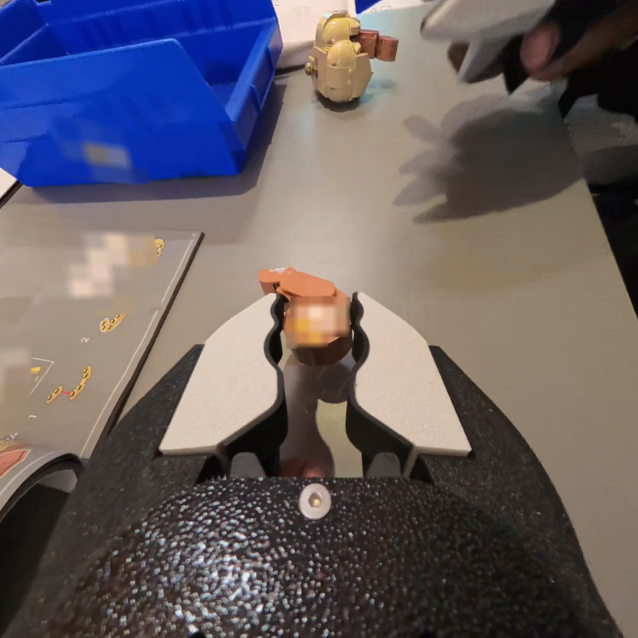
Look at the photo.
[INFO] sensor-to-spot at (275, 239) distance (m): 0.222
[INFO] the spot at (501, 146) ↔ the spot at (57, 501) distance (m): 0.408
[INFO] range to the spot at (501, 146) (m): 0.233
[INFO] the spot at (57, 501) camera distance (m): 0.153
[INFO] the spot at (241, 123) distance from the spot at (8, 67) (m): 0.162
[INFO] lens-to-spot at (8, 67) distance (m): 0.192
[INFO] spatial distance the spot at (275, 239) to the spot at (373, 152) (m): 0.131
